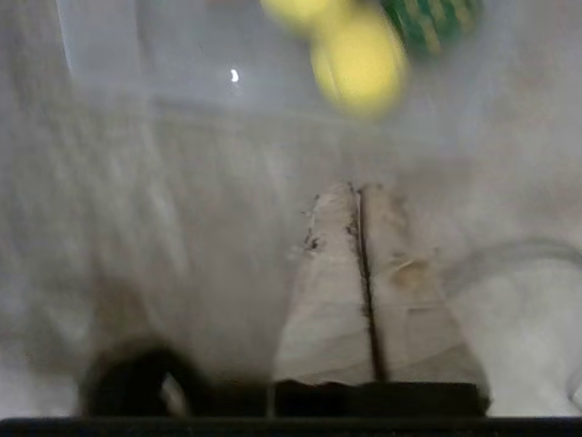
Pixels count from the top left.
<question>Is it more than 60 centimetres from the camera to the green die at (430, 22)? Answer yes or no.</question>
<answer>No.</answer>
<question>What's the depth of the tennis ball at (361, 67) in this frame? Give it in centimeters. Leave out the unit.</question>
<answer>25.5</answer>
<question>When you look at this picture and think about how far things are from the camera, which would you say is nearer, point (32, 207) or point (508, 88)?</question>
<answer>point (508, 88)</answer>
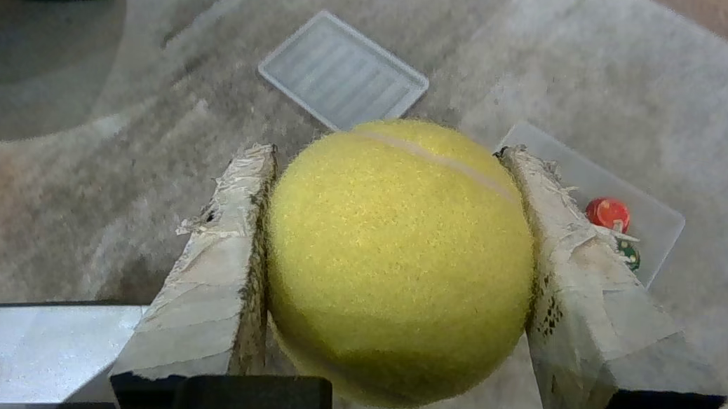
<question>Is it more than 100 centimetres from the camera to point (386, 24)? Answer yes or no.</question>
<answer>No.</answer>
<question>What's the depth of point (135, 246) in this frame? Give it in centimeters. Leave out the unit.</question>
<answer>71.8</answer>
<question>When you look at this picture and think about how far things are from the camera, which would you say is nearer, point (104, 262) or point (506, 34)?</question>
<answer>point (104, 262)</answer>
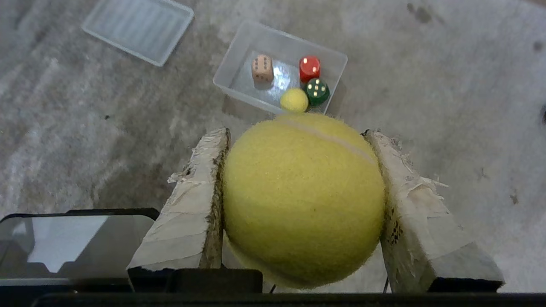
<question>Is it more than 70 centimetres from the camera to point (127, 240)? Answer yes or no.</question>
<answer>No.</answer>
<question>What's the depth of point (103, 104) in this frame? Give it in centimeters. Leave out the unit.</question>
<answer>71.0</answer>
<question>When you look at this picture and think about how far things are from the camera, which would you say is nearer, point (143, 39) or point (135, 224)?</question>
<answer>point (135, 224)</answer>
